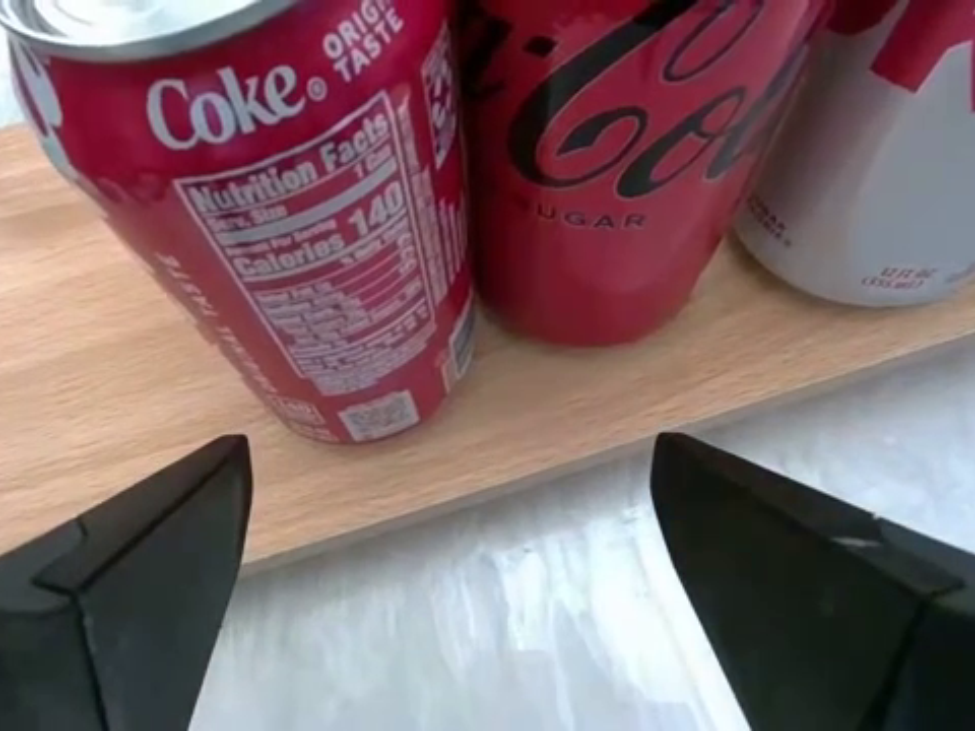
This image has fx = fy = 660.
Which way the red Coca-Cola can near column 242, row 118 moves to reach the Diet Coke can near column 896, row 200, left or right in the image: right.
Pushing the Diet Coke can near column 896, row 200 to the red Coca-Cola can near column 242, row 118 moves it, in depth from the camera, closer
